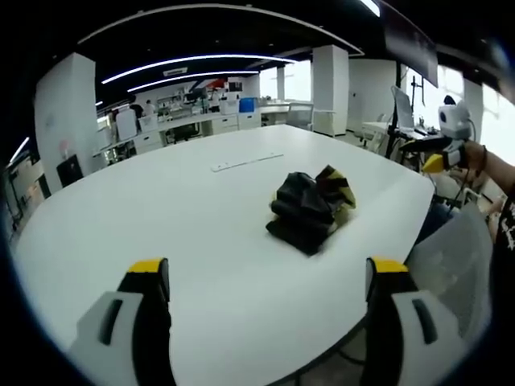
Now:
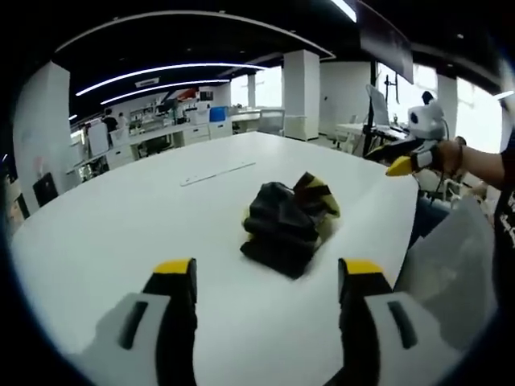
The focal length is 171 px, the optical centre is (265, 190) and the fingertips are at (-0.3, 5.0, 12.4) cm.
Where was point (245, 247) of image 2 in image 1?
[270, 225]
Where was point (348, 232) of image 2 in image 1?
[362, 222]
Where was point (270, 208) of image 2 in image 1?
[296, 194]
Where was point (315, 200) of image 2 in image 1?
[333, 190]
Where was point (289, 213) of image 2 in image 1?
[310, 199]
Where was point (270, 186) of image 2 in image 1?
[296, 176]
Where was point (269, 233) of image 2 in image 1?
[292, 215]
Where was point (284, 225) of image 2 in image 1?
[305, 209]
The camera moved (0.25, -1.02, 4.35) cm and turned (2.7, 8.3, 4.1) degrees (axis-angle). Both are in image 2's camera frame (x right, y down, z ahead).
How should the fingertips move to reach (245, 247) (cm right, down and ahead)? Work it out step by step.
Match in image 1: (270, 225)
Lens distortion: too large to triangulate
Estimated depth ≈ 26.8 cm
Right of the camera ≈ -3.3 cm
Down from the camera ≈ 9.3 cm
From the fingertips = (right, down, depth) − fingertips = (-3.3, 9.3, 26.8) − (-0.3, 5.0, 12.4) = (-3.0, 4.3, 14.4) cm
Would closing now pinch that exact spot? no
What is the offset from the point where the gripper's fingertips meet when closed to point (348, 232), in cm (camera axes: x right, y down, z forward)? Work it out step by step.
Match in image 1: (362, 222)
Lens distortion: too large to triangulate
Estimated depth ≈ 30.3 cm
Right of the camera ≈ 16.7 cm
Down from the camera ≈ 8.2 cm
From the fingertips = (right, down, depth) − fingertips = (16.7, 8.2, 30.3) − (-0.3, 5.0, 12.4) = (17.0, 3.2, 17.9) cm
Would closing now pinch that exact spot? no
